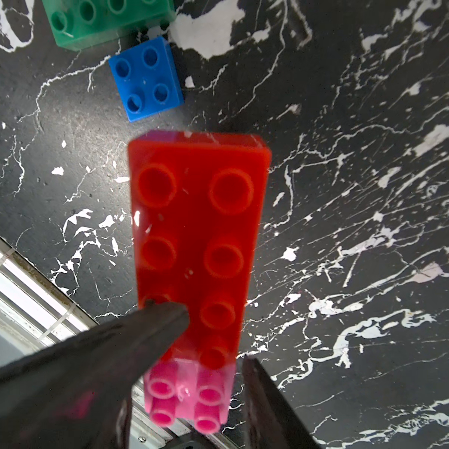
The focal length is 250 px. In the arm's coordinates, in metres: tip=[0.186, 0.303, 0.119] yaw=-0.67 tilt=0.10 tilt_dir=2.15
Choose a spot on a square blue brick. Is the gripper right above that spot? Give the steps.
Square blue brick: at (147, 77)
Spot straight below the gripper: (205, 235)
Offset right in the picture ≈ -0.034 m
Offset up in the picture ≈ 0.097 m
Picture right, in the arm's axes = (cos(yaw), sin(yaw)) = (cos(-0.67), sin(-0.67)) = (0.784, -0.621)
Picture up, in the arm's axes = (-sin(yaw), cos(yaw)) = (0.621, 0.784)
Move = offset right × picture right + offset up × picture up = -0.034 × (0.784, -0.621) + 0.097 × (0.621, 0.784) = (0.034, 0.097) m
Goal = tip + move = (0.186, 0.303) + (0.034, 0.097) = (0.220, 0.400) m
Length of the move = √(0.034² + 0.097²) = 0.103 m
Lined up (within 0.02 m)? 0.103 ≥ 0.02, so no
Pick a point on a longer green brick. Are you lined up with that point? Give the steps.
Longer green brick: at (109, 19)
Spot straight below the gripper: (205, 235)
Offset right in the picture ≈ -0.052 m
Offset up in the picture ≈ 0.122 m
Picture right, in the arm's axes = (cos(yaw), sin(yaw)) = (cos(-0.67), sin(-0.67)) = (0.784, -0.621)
Picture up, in the arm's axes = (-sin(yaw), cos(yaw)) = (0.621, 0.784)
Move = offset right × picture right + offset up × picture up = -0.052 × (0.784, -0.621) + 0.122 × (0.621, 0.784) = (0.035, 0.128) m
Goal = tip + move = (0.186, 0.303) + (0.035, 0.128) = (0.221, 0.431) m
Length of the move = √(0.035² + 0.128²) = 0.133 m
Lined up (within 0.02 m)? 0.133 ≥ 0.02, so no
